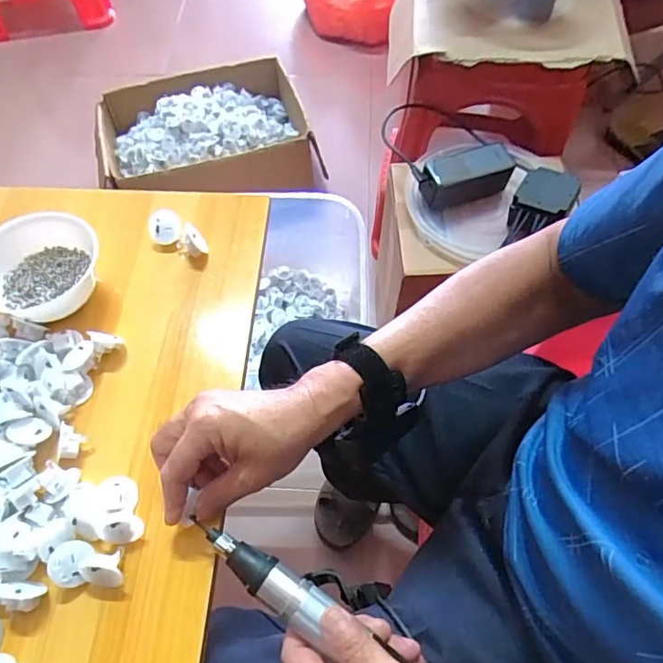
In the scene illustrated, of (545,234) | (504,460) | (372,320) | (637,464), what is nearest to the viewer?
(637,464)

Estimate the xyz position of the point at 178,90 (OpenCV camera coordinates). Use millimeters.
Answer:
(-335, -504, 1188)

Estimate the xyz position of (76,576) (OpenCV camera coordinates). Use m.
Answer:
(-0.189, 0.182, 0.353)

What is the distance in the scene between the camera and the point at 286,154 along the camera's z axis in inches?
44.77

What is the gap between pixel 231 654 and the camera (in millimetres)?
368

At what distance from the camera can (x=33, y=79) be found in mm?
1513

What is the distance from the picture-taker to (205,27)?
1.72m

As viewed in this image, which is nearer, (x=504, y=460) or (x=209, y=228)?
(x=504, y=460)

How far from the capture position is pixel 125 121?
1197 millimetres

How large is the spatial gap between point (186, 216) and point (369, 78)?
108.7 centimetres

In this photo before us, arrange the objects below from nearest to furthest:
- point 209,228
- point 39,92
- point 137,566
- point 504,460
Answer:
point 137,566, point 504,460, point 209,228, point 39,92

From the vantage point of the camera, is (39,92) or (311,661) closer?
(311,661)

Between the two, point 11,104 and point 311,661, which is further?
point 11,104

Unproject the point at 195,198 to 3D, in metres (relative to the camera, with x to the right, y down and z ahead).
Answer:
(-0.149, -0.137, 0.582)

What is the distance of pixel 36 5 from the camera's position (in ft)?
4.69

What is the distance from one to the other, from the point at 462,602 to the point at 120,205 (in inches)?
20.70

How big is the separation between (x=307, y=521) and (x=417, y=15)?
0.82 meters

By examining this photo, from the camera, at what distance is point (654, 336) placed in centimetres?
29.1

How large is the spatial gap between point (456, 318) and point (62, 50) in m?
1.45

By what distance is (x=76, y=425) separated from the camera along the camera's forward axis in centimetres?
43.4

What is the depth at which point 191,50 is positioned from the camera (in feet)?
5.62

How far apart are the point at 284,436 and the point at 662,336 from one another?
0.762 feet

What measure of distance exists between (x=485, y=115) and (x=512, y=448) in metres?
0.61
